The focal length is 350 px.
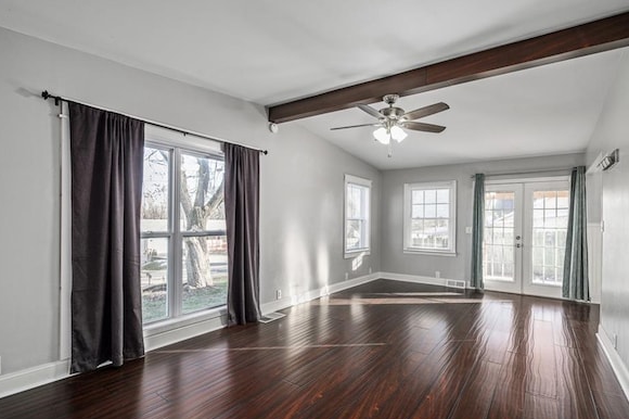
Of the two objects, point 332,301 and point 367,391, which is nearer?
point 367,391

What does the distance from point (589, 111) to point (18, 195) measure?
5780 mm

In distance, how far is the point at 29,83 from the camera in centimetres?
271

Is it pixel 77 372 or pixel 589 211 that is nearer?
pixel 77 372

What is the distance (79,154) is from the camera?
2947 mm

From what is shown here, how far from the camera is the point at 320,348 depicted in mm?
3544

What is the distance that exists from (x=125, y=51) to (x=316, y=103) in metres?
2.06

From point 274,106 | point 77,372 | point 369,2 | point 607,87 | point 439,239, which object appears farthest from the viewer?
point 439,239

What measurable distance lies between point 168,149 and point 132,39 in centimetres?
118

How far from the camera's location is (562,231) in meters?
5.81

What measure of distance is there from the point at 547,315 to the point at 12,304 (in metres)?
6.02

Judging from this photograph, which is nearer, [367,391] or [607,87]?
[367,391]

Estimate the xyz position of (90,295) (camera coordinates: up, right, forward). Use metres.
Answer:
(-0.75, -1.93, 2.99)

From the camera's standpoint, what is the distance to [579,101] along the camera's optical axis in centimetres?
385

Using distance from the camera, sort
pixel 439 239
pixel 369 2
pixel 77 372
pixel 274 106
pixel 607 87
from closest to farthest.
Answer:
1. pixel 369 2
2. pixel 77 372
3. pixel 607 87
4. pixel 274 106
5. pixel 439 239

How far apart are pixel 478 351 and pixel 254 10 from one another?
12.2 ft

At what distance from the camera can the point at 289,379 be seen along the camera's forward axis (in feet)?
9.43

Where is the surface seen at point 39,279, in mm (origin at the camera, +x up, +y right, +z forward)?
(-557, -2186, 2758)

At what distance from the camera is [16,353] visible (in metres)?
2.62

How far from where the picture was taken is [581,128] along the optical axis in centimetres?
466

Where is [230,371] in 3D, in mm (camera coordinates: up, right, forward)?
(-1420, -734, 3012)

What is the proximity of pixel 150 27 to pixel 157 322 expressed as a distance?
2796mm

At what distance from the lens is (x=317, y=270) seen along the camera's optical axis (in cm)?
585
